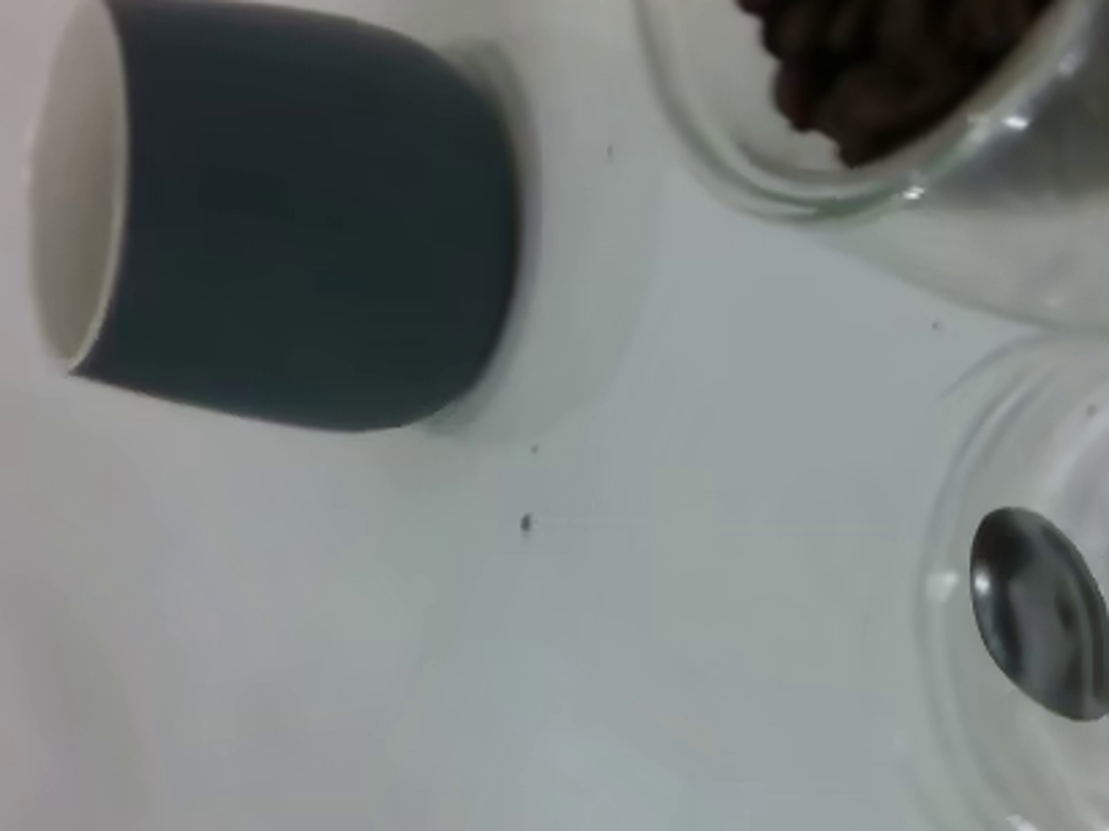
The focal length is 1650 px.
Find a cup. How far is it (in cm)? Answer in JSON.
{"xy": [273, 192], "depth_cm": 34.0}
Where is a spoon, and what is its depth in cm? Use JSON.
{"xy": [1036, 595], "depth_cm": 21.5}
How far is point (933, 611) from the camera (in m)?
0.27
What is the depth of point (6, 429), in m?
0.77
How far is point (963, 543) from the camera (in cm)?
26.7
